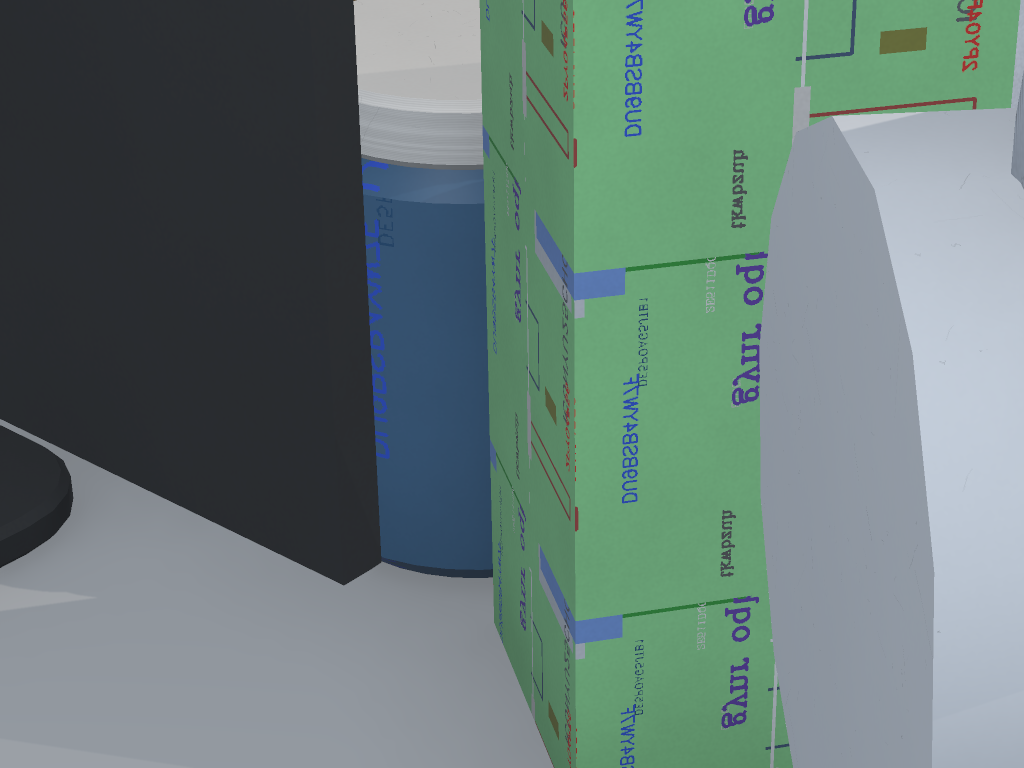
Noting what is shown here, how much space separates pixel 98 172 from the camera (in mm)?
340

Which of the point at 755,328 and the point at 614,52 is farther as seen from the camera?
the point at 755,328

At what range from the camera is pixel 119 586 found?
0.51 meters

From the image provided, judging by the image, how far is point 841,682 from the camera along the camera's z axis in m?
0.29

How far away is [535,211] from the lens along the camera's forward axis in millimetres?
402

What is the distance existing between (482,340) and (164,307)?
14.1 cm

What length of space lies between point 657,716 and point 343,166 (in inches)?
6.10

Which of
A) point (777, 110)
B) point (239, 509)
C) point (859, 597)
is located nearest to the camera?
point (859, 597)

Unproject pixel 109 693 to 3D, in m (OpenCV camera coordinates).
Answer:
(-0.083, 0.063, 0.473)

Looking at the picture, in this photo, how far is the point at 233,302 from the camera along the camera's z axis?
329mm

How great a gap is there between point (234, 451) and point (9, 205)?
0.06 meters

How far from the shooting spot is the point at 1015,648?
0.793 ft

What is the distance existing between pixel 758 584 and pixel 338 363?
4.89 inches

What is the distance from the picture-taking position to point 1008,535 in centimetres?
24.0

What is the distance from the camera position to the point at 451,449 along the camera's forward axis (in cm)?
48.7

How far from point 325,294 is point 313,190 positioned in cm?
1.5

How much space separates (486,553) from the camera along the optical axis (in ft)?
1.64

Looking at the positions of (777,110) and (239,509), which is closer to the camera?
(239,509)

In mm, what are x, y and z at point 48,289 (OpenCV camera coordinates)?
(-72, -15, 360)

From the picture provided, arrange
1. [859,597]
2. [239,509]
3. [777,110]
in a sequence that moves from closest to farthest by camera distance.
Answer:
[859,597] < [239,509] < [777,110]

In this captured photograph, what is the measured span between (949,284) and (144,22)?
0.13 m

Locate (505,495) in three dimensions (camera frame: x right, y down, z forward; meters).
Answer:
(-0.001, 0.022, 0.462)

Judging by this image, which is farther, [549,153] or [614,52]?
[549,153]
